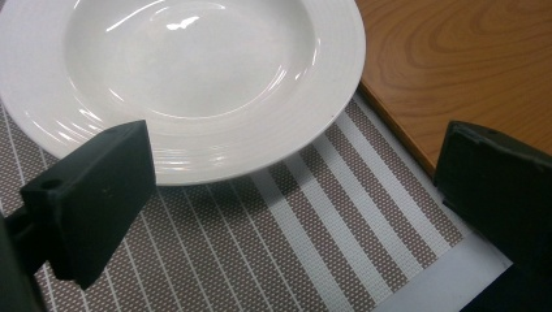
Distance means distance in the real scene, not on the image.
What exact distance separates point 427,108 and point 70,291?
23.6 cm

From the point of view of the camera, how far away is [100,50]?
7.33 inches

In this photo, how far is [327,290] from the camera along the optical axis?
0.146m

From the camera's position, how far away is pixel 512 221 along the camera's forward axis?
0.068 meters

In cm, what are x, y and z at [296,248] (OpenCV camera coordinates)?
(1.1, 5.0, 15.4)

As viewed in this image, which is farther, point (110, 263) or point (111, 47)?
point (111, 47)

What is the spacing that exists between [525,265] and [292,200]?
0.110 m

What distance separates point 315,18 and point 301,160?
96 millimetres

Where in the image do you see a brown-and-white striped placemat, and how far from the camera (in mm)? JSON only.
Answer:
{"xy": [293, 239], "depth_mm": 155}

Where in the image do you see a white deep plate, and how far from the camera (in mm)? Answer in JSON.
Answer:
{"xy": [195, 78], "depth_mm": 187}

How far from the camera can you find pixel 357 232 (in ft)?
0.525

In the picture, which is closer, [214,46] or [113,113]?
[113,113]

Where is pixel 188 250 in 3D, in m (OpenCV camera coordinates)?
(-0.046, 0.050, 0.149)

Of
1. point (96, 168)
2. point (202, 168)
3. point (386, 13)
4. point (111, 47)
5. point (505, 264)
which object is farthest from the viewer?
point (386, 13)

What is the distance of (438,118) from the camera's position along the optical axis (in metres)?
0.192

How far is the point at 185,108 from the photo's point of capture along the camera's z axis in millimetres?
178

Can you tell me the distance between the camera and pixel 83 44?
0.179 metres

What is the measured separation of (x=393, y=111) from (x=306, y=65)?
0.068m

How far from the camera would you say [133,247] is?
147 mm
